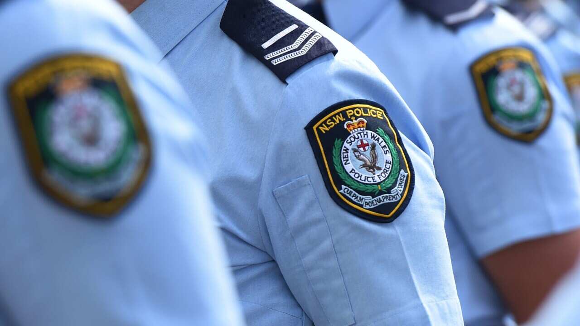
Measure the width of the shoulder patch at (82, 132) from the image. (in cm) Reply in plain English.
My estimate is 7 centimetres.
